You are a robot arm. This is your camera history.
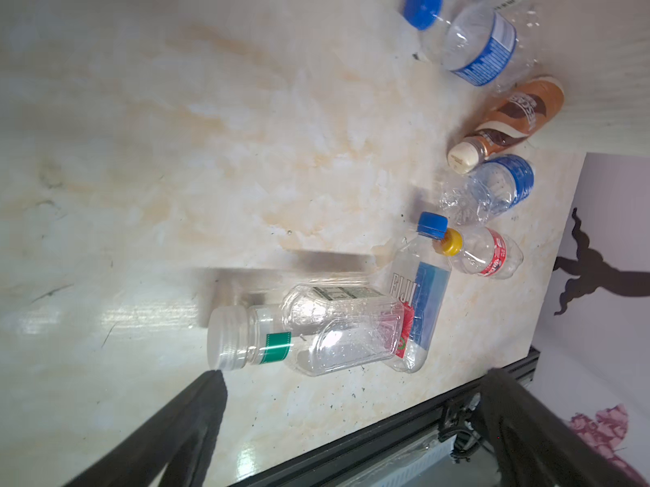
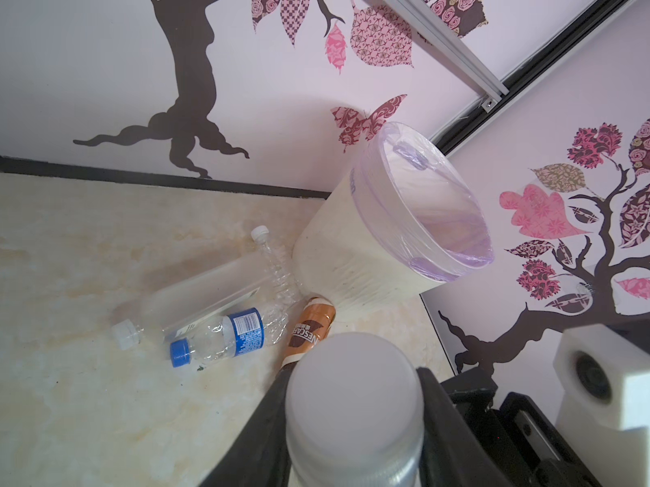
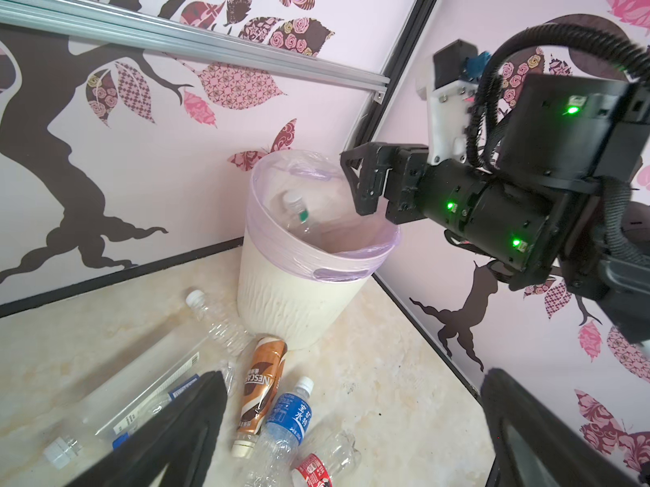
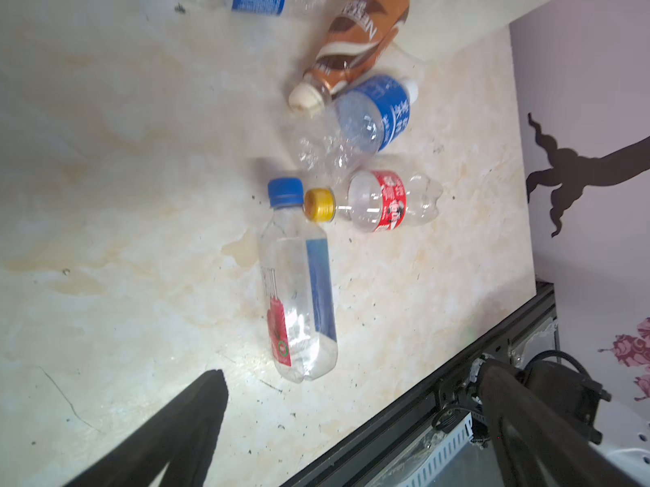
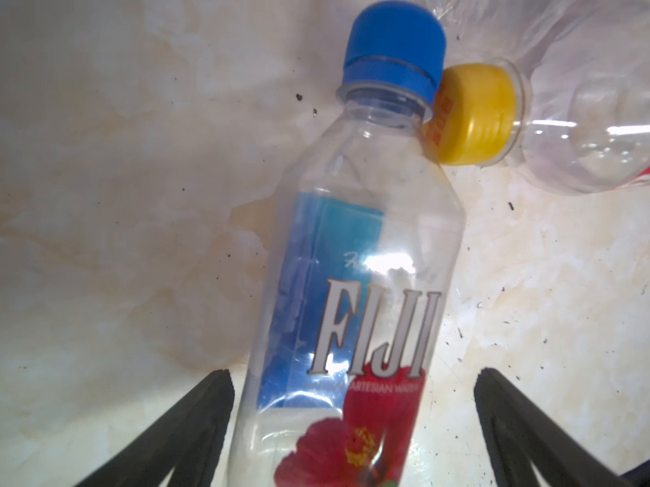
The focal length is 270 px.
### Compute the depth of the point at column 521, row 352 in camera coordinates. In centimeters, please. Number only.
14.8

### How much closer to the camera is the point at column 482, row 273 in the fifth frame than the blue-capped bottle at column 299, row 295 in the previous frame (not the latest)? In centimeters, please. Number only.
9.5

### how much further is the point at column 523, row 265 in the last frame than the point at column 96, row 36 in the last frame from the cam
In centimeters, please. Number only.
4.2

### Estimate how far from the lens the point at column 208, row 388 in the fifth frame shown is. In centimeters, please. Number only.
8.7

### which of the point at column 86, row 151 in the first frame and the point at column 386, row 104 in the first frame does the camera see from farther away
point at column 386, row 104 in the first frame

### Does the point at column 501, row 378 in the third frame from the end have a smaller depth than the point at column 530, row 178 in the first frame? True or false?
true

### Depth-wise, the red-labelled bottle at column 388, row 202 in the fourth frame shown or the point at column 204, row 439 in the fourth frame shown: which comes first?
point at column 204, row 439 in the fourth frame shown

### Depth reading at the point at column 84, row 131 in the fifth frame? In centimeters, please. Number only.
10.0

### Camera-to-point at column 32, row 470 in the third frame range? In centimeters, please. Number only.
38.7

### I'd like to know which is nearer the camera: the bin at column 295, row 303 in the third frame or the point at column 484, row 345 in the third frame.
bin at column 295, row 303 in the third frame

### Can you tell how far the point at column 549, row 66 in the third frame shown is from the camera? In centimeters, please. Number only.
44.7

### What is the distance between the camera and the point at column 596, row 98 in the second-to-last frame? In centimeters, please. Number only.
43.7

